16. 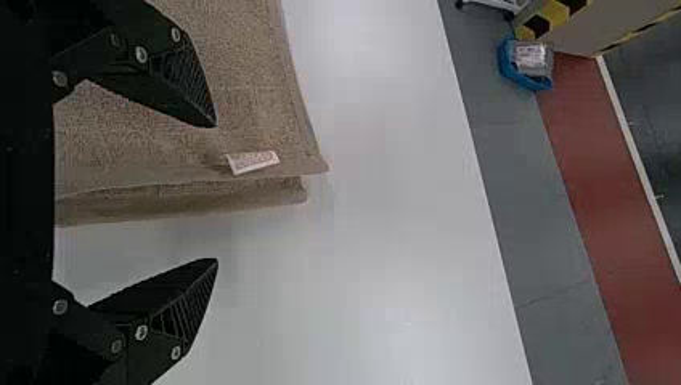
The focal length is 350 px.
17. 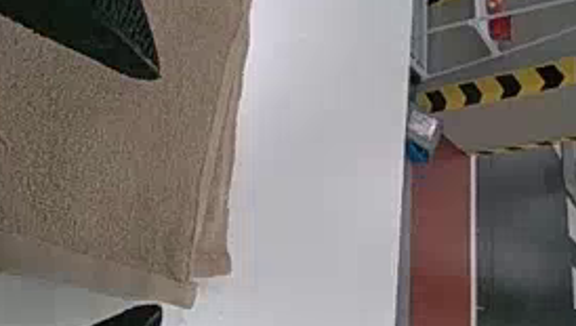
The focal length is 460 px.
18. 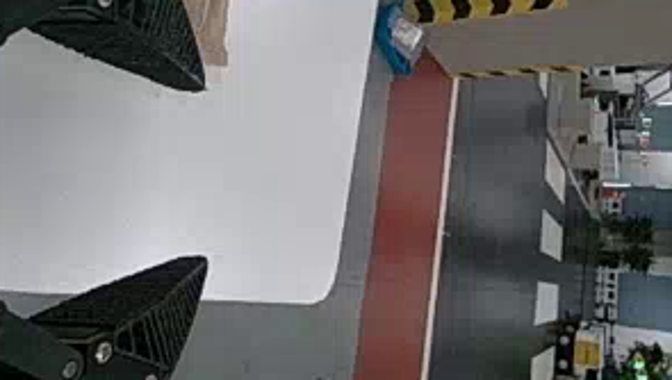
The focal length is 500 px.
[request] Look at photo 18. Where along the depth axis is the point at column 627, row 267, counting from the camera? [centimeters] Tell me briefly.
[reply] About 1330.6 centimeters.
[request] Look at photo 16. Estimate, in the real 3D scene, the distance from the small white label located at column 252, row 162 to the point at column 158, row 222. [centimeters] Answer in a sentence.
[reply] It's about 6.5 centimeters.
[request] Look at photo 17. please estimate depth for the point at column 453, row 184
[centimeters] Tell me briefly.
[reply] 277.4 centimeters from the camera.
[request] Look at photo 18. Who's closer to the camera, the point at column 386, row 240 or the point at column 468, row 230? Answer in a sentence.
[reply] The point at column 386, row 240 is closer.
